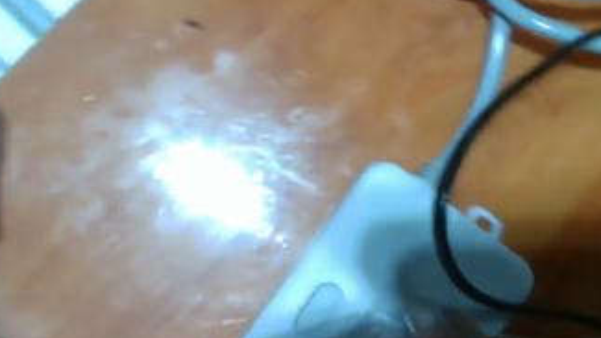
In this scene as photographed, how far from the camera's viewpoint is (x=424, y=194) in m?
0.293

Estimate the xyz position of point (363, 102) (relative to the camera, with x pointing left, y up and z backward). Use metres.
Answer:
(-0.025, 0.026, -0.325)

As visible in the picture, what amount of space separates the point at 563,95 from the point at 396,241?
0.094 meters

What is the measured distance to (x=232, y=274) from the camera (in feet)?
1.052

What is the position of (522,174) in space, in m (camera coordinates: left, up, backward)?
(-0.086, -0.002, -0.324)

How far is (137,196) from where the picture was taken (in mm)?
322

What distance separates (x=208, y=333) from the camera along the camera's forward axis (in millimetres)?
319

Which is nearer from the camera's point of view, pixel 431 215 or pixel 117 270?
pixel 431 215

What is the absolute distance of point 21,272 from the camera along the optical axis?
0.319 m

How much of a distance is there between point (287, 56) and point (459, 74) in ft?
0.222

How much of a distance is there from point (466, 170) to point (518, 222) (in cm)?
2.8

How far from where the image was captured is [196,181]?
0.322 meters

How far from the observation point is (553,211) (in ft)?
1.061

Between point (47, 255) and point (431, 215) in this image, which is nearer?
point (431, 215)

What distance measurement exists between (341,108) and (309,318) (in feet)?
0.276

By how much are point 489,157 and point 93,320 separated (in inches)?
6.44

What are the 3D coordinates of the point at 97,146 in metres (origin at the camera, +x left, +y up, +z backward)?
(0.079, 0.009, -0.322)

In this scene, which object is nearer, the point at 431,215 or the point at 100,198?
the point at 431,215

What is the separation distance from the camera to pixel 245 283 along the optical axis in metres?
0.321

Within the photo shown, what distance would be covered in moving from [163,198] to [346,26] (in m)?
0.098

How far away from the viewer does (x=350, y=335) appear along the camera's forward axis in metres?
0.290
